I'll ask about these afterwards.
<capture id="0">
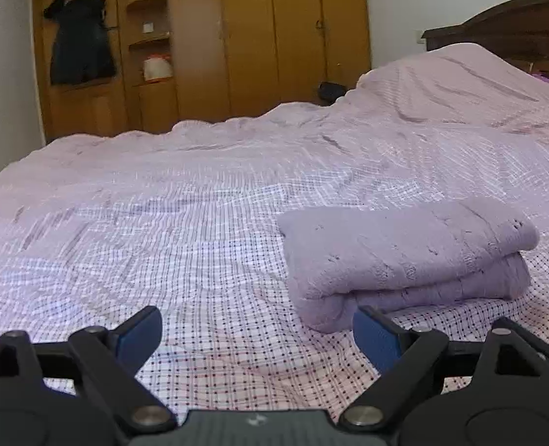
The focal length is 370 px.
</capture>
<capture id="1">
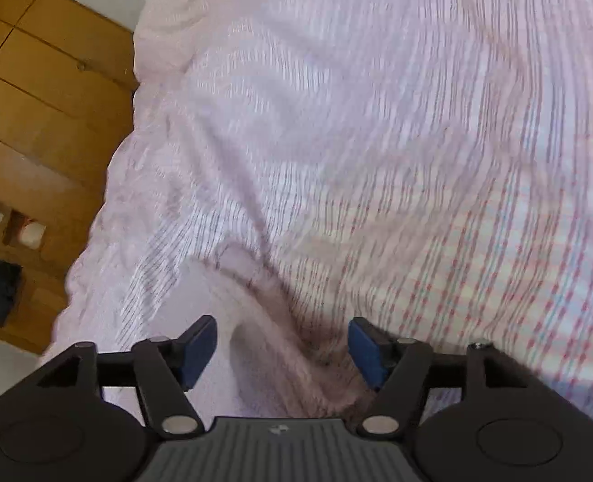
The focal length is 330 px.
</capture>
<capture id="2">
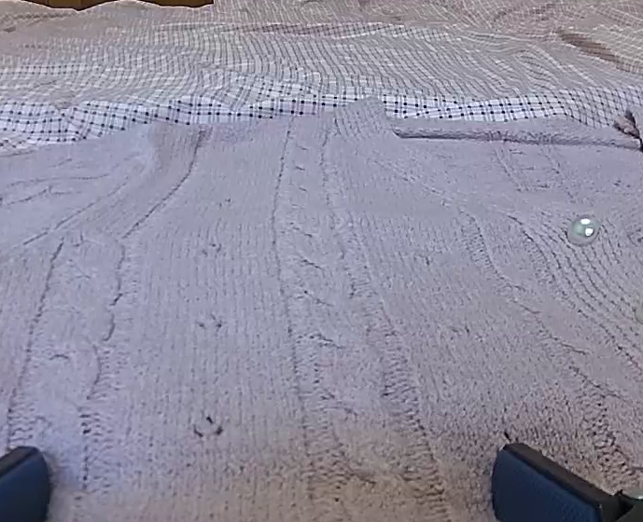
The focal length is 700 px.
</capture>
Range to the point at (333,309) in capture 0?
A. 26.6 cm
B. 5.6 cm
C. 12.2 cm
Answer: A. 26.6 cm
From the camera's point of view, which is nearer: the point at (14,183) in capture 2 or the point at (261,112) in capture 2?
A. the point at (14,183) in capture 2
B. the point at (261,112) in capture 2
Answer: A. the point at (14,183) in capture 2
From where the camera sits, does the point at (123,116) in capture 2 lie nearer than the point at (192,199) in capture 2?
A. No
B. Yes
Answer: A. No
